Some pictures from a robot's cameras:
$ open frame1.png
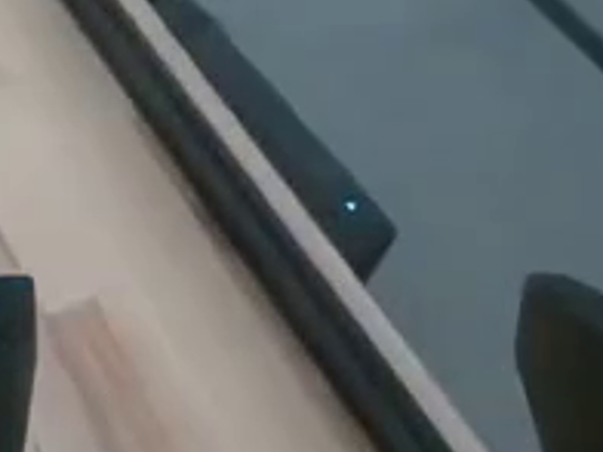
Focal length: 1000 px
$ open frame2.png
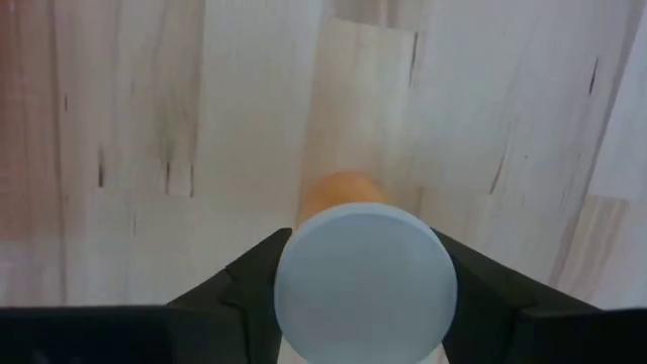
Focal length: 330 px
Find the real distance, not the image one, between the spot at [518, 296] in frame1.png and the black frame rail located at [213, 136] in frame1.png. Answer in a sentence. As the crow flies, the spot at [518, 296] in frame1.png to the black frame rail located at [213, 136] in frame1.png is 49.0 inches.
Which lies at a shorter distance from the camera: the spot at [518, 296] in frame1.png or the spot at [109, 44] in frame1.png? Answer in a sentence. Between the spot at [109, 44] in frame1.png and the spot at [518, 296] in frame1.png, the nearer to the camera turns out to be the spot at [109, 44] in frame1.png.
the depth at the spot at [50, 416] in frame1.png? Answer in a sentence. Relative to the camera, the spot at [50, 416] in frame1.png sits at a depth of 16.0 inches.
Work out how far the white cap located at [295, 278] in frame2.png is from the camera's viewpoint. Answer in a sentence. The distance from the camera to the white cap located at [295, 278] in frame2.png comes out to 2.9 inches.
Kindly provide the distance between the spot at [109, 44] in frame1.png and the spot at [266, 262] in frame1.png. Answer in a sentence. The segment joining the spot at [109, 44] in frame1.png and the spot at [266, 262] in frame1.png has a length of 6.0 inches.
